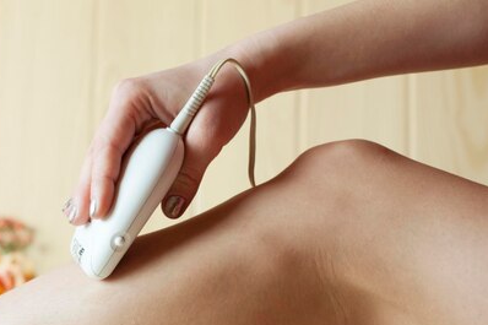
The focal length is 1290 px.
[request] Estimate the camera's range to the point at 117,201. Reply in plain English.
[reply] The point at 117,201 has a depth from the camera of 92.9 cm.
[request] Depth to the white handheld device at 145,187, please. Reply in plain English.
[reply] As far as I can tell, the white handheld device at 145,187 is 92.7 cm from the camera.
[request] Distance from the point at 115,283 to the white handheld device at 145,187? Reply in plain English.
[reply] The 3D distance between the white handheld device at 145,187 and the point at 115,283 comes to 7.4 cm.
[request] Estimate the true distance between the point at 136,150 and the point at 309,272. Reply in plain English.
[reply] From the point at 136,150 to the point at 309,272 it is 15.4 cm.
